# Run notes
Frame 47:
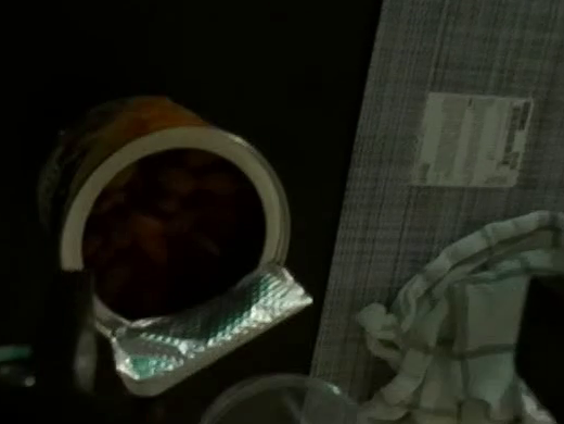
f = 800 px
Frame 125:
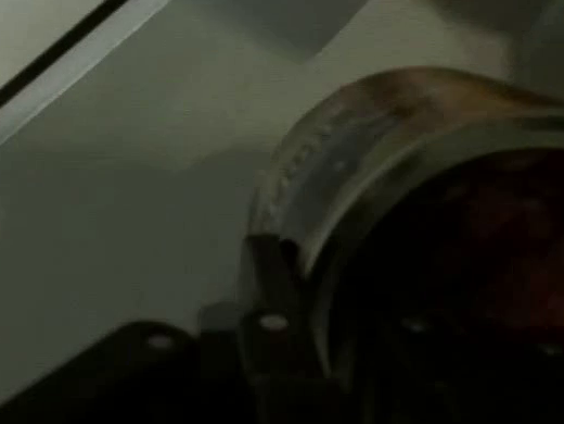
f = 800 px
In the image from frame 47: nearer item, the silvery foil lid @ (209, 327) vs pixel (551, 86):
silvery foil lid @ (209, 327)
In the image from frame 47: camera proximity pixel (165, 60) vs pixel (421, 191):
pixel (165, 60)
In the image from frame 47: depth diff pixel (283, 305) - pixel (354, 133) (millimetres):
-77
